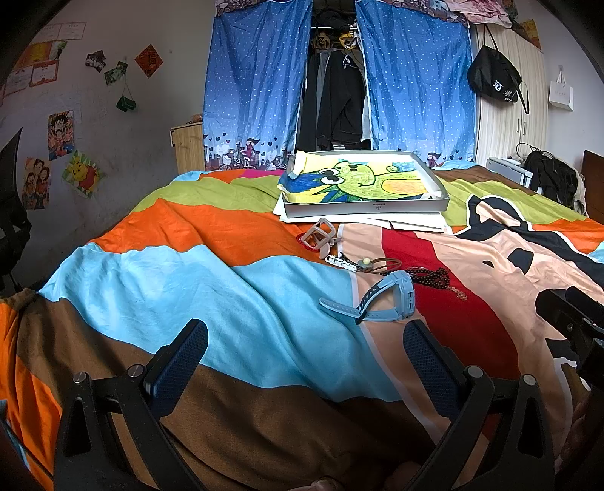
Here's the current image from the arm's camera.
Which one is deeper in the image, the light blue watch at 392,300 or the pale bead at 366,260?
the pale bead
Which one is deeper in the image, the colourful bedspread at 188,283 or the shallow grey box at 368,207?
the shallow grey box
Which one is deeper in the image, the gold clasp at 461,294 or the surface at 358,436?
the gold clasp at 461,294
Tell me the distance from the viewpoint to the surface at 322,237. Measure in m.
~0.396 meters
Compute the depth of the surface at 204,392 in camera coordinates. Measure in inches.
~6.2 inches
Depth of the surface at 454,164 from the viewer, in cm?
~74.4 centimeters
